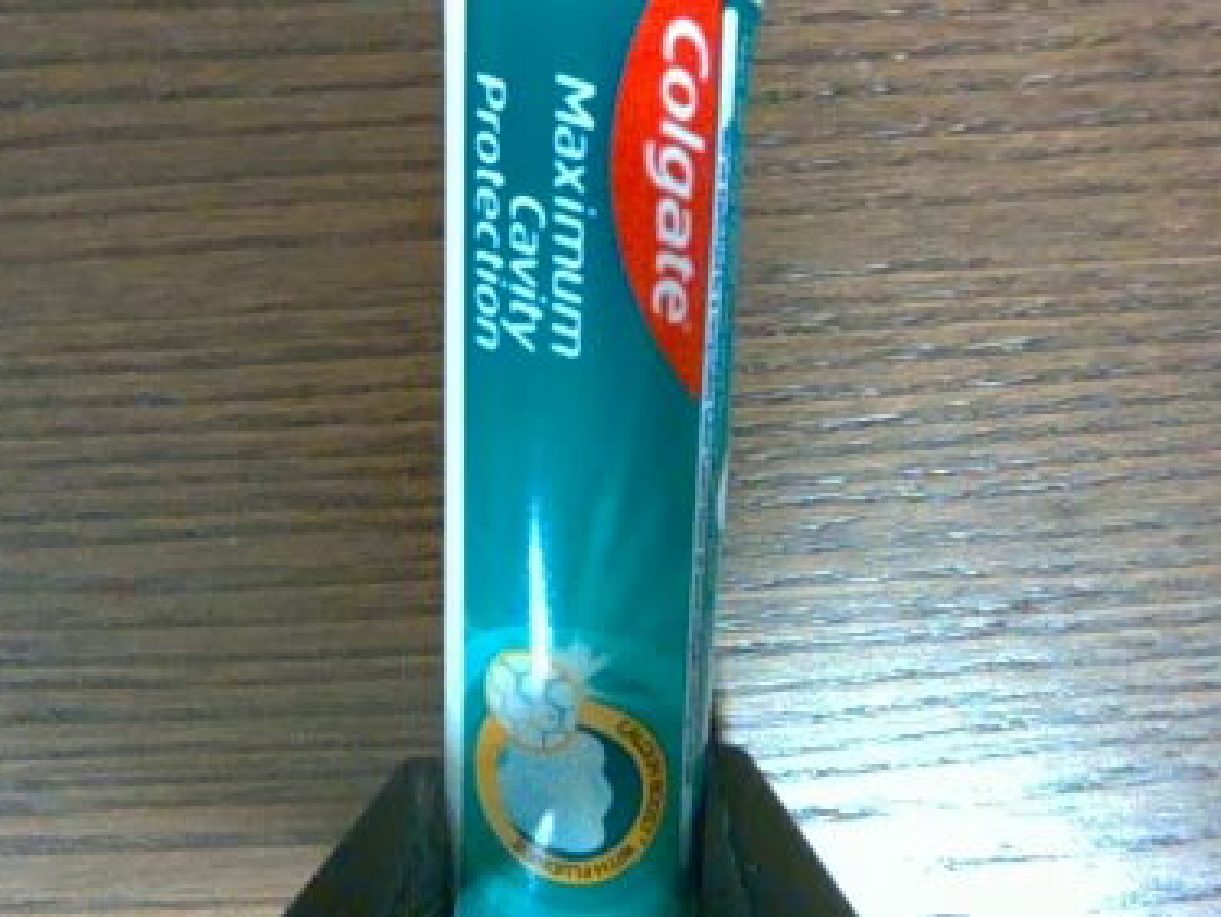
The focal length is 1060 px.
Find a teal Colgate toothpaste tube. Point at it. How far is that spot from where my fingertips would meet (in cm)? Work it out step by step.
Where the fingertips would meet: pixel (539, 815), depth ≈ 9.5 cm
Teal Colgate toothpaste tube: pixel (599, 27), depth ≈ 6.7 cm
Forward = object depth − fingertip depth = 6.7 − 9.5 = -2.8 cm
Right of the fingertips ≈ 0.4 cm
Down from the fingertips ≈ -6.0 cm
Total distance = √(forward² + right² + down²) = √((-2.8)² + 0.4² + (-6.0)²) = 6.6 cm
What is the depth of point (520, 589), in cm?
7.2
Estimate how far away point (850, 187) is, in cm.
9.0
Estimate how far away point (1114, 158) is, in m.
0.090
